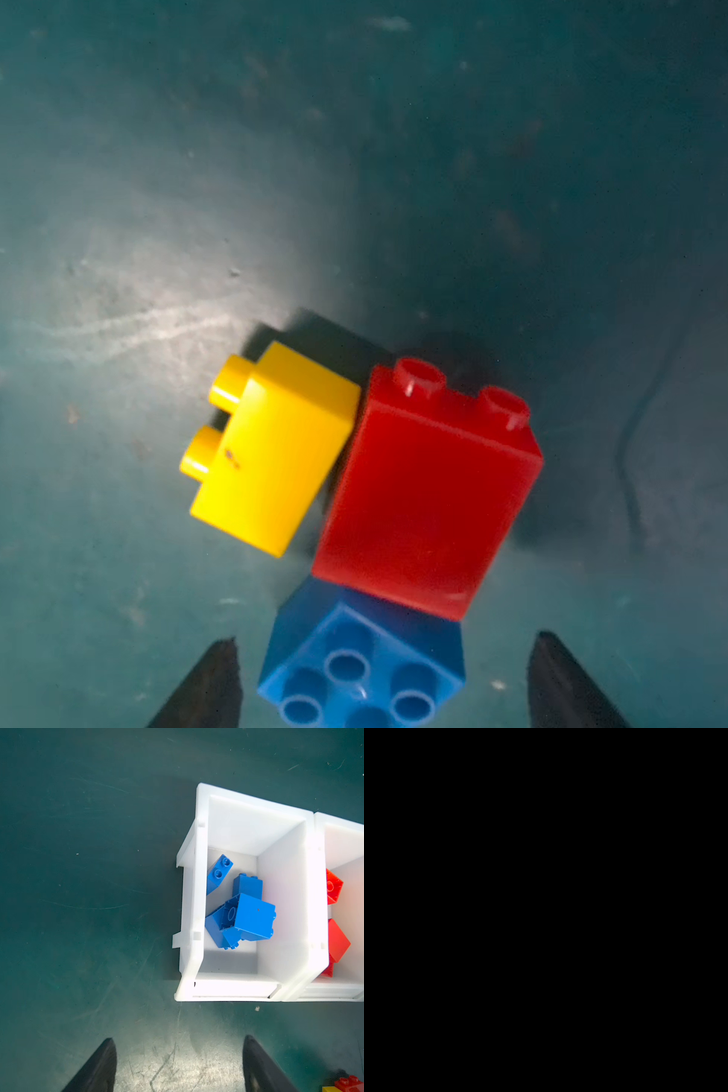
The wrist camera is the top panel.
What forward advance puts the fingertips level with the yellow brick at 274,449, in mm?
13 millimetres.
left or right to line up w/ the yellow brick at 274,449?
Left.
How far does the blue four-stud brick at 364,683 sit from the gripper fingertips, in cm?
0.7 centimetres.
